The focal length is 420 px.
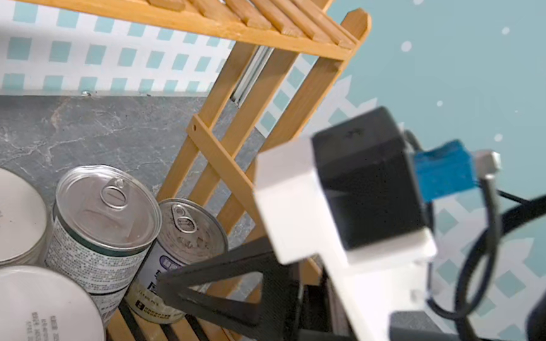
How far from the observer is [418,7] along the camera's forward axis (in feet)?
2.491

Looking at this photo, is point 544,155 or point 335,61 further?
point 544,155

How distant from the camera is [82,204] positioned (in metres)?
0.262

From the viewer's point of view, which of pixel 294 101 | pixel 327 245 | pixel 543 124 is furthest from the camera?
pixel 543 124

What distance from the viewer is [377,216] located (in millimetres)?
135

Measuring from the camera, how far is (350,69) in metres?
0.826

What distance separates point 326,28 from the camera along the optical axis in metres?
0.311

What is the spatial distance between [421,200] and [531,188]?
64.1 cm

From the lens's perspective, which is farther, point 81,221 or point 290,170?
point 81,221

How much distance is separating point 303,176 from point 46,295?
173 mm

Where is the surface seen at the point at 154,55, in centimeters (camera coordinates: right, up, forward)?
(-20.4, 18.1, 71.8)

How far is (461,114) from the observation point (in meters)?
0.736

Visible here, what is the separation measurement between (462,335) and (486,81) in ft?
1.985

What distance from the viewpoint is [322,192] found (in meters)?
0.134

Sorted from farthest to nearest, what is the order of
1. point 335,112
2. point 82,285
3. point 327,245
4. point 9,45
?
point 335,112 > point 9,45 > point 82,285 > point 327,245

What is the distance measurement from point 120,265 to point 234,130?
6.91 inches

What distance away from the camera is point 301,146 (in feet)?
0.498

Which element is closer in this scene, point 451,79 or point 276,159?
point 276,159

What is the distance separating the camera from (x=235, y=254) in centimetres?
22.4

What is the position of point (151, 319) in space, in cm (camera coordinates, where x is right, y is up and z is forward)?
(-11.0, -12.8, 36.2)

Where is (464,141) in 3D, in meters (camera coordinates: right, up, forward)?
(0.278, 0.035, 0.735)

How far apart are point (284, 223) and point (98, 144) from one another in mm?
471
